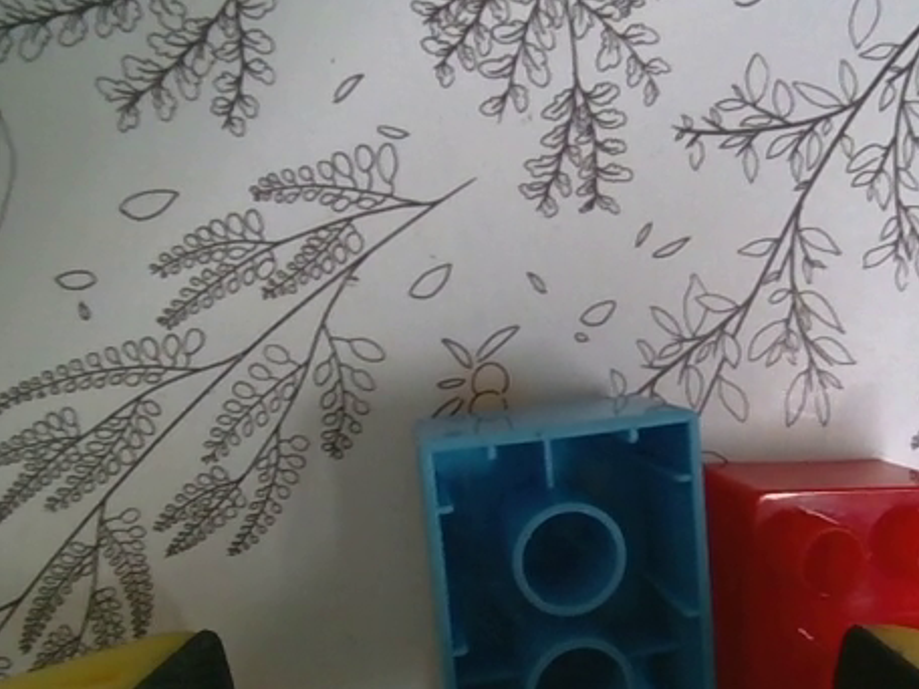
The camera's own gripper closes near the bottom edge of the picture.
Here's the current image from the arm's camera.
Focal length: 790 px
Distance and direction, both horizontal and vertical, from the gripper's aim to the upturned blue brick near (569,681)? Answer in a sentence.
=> The sideways and vertical offset from the gripper's axis to the upturned blue brick near (569,681) is 0.2 in to the right and 0.2 in down.
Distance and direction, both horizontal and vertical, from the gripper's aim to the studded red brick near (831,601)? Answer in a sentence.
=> The sideways and vertical offset from the gripper's axis to the studded red brick near (831,601) is 1.5 in to the right and 0.1 in up.
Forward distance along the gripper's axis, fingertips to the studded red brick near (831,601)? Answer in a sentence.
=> Ignoring sideways offset, the studded red brick near (831,601) is ahead of the fingertips along the tool axis by 0.3 in.
